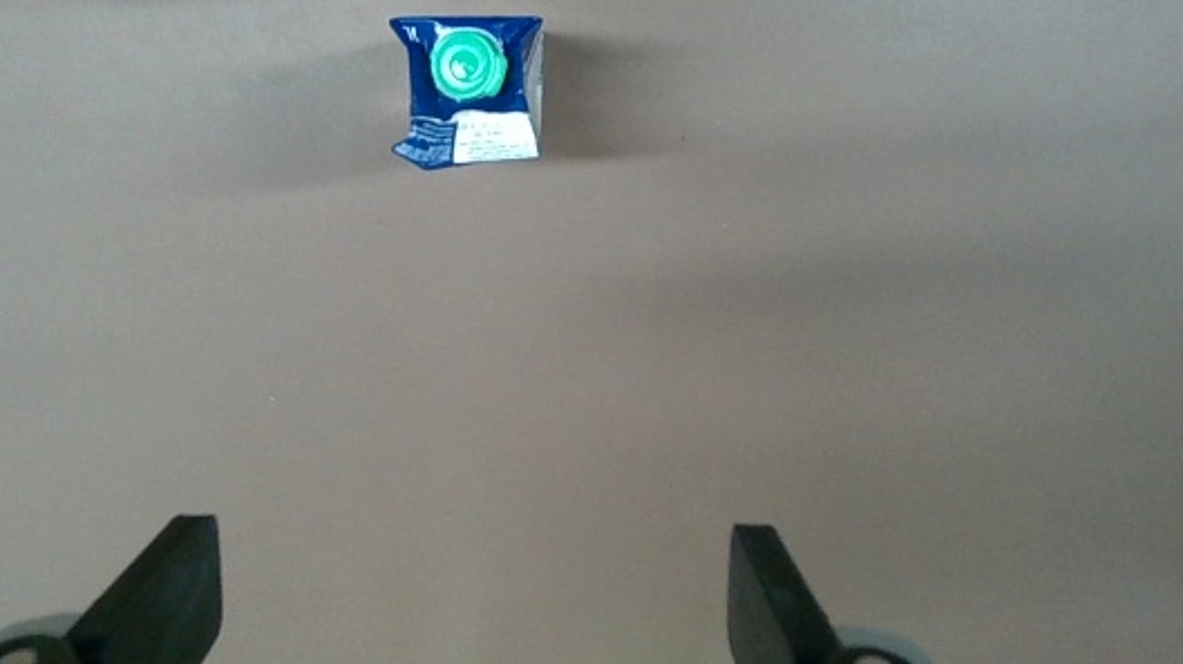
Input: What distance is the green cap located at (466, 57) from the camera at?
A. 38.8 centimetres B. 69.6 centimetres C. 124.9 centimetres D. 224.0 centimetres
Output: A
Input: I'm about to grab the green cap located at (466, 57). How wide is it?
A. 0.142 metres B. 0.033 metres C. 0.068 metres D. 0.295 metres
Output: B
